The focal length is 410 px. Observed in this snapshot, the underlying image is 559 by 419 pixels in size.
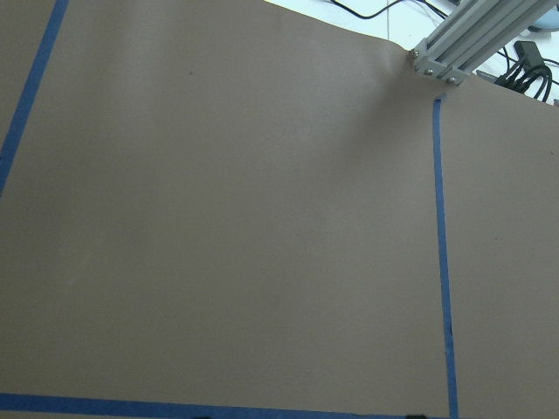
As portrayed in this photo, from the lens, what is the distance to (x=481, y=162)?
469 millimetres

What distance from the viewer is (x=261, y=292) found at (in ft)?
1.099

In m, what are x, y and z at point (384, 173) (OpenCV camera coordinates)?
(0.107, -0.040, 0.416)

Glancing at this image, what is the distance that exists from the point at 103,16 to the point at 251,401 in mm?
351

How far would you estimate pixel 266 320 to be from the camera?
32.9cm

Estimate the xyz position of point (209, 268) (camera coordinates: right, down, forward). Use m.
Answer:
(-0.057, 0.046, 0.327)

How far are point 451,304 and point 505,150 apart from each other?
0.714 ft

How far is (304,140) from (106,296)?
0.730 feet

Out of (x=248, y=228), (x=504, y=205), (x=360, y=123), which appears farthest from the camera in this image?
(x=504, y=205)

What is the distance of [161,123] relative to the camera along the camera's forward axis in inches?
13.78

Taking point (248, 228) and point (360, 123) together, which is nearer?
point (248, 228)

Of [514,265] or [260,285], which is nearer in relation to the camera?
[260,285]

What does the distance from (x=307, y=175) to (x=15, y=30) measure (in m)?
0.274

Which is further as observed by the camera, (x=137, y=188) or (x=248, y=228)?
(x=248, y=228)

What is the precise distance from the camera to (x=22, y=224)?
0.291m

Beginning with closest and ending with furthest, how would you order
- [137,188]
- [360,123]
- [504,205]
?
1. [137,188]
2. [360,123]
3. [504,205]

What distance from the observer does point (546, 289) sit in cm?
43.9

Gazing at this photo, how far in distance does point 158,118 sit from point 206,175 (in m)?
0.064

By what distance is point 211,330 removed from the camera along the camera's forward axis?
313 millimetres

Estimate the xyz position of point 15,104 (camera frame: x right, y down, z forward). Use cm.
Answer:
(-20.5, -8.4, 31.4)

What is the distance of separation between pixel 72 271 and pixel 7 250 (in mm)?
45

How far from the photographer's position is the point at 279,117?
39.3cm

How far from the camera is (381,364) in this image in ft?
1.150
